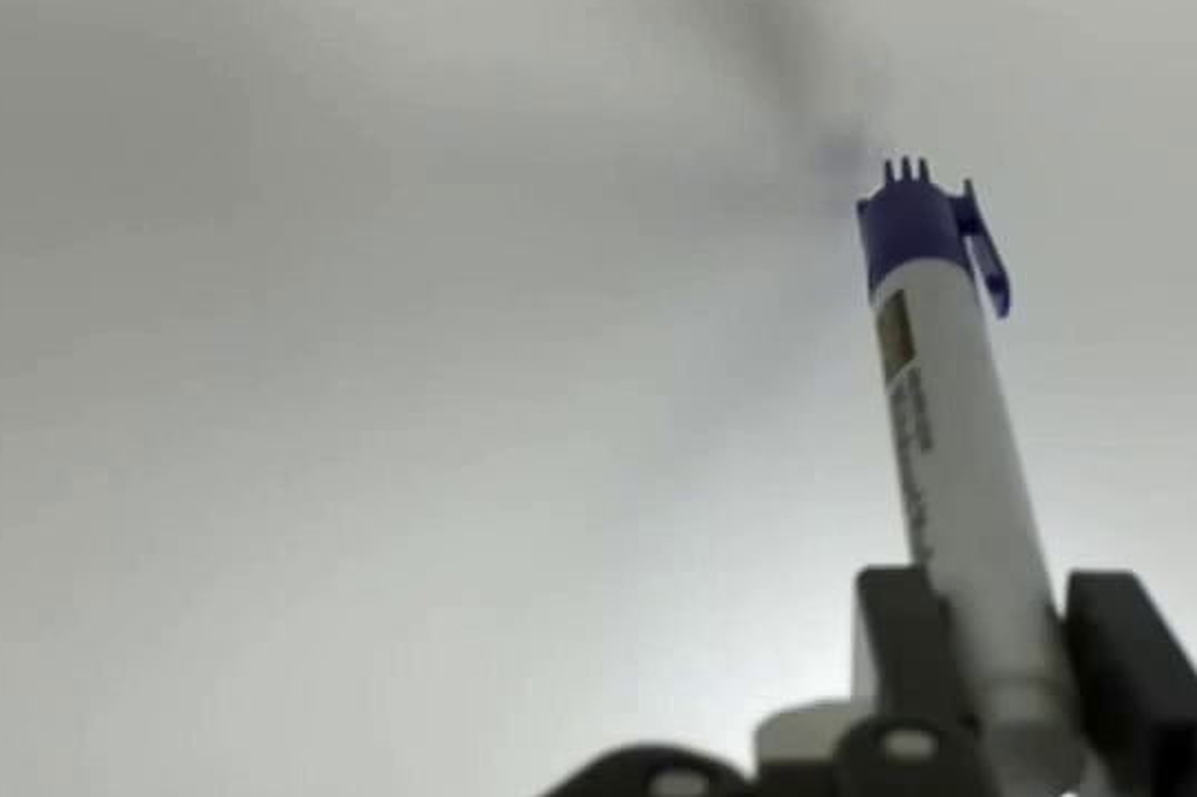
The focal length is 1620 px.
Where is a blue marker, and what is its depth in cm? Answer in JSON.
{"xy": [919, 226], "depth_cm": 23.1}
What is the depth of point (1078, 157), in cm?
28.7
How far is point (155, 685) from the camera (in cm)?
24.0
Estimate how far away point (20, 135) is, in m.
0.191
